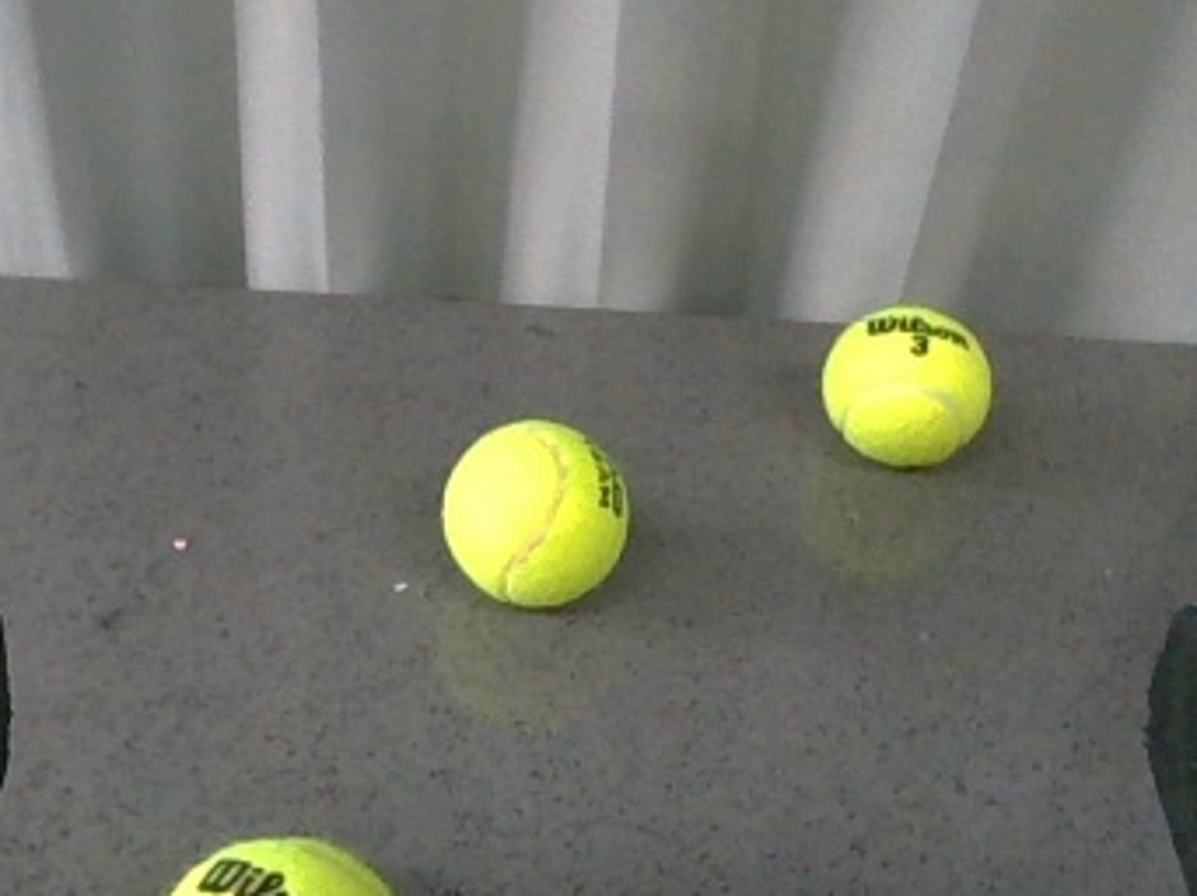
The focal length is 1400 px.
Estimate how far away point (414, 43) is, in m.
0.661
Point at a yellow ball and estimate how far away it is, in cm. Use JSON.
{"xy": [904, 376], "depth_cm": 57.5}
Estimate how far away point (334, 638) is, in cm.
49.4
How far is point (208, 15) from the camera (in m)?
0.660
